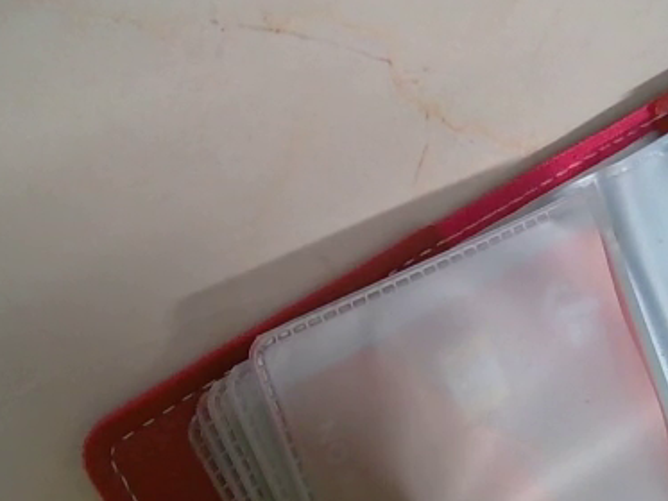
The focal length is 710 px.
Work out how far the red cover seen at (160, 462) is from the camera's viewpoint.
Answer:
90 millimeters
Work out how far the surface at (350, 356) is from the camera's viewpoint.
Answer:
94 millimeters
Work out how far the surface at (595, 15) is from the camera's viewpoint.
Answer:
117 millimeters
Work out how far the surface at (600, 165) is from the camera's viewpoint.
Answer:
116 millimeters
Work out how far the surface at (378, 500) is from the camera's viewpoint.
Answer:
94 millimeters
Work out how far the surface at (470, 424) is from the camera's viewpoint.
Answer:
99 millimeters
